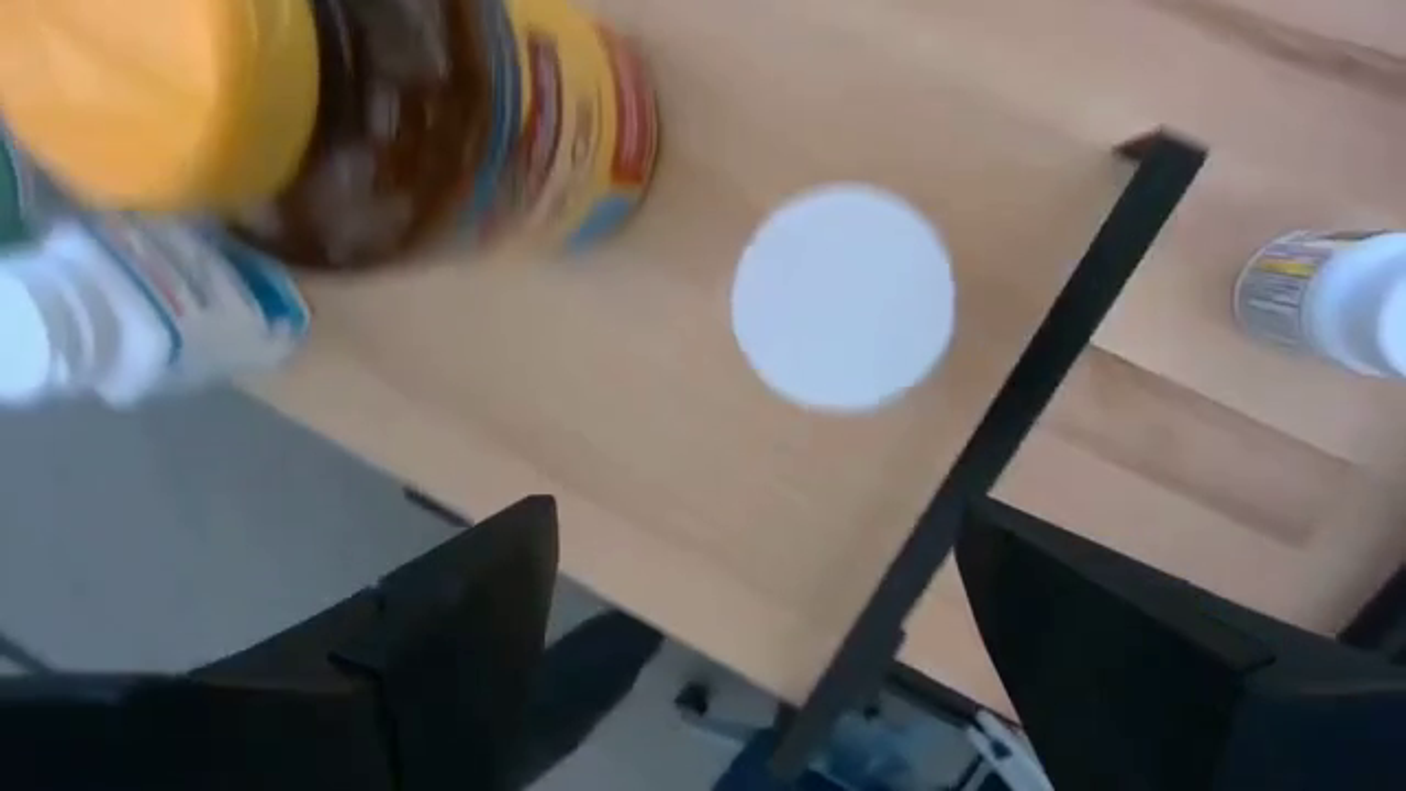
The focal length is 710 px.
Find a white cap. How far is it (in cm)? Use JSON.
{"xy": [842, 286], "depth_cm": 14.1}
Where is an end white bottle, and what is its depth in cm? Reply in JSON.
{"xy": [1321, 286], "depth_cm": 24.5}
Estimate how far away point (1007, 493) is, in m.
0.349
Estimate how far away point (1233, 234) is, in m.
0.298
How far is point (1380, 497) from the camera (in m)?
0.306
